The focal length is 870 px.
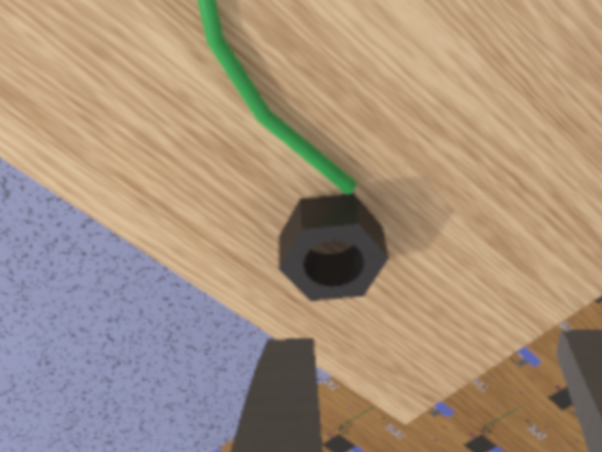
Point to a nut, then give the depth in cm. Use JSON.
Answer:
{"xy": [340, 265], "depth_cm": 36.9}

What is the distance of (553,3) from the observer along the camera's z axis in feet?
1.01

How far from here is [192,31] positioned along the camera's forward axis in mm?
308

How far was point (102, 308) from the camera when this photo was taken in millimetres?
394

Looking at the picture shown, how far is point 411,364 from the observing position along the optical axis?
0.42 metres

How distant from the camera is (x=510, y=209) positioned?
0.36 metres

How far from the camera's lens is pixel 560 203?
364 millimetres

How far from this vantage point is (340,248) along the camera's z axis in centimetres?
37.5
